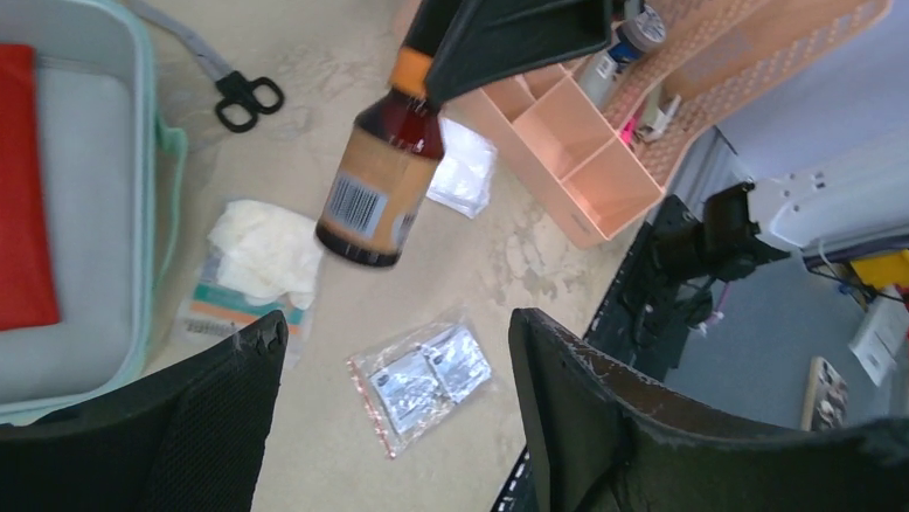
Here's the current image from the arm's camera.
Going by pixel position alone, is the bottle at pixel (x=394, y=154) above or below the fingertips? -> Above.
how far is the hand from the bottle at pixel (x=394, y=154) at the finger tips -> ~9.2 centimeters.
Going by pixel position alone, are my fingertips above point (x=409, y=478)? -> Yes.
